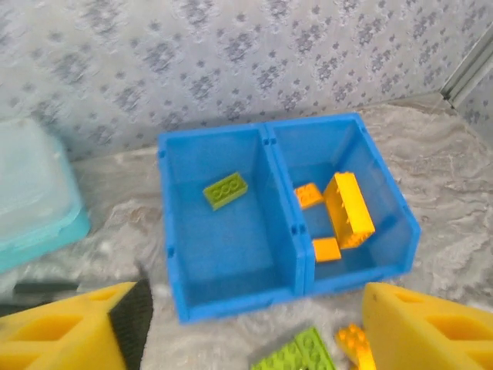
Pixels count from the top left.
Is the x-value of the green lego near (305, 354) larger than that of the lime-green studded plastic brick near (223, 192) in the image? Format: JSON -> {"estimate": "yes"}
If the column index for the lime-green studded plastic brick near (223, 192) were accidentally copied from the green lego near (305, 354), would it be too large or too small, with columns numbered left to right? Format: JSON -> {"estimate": "too large"}
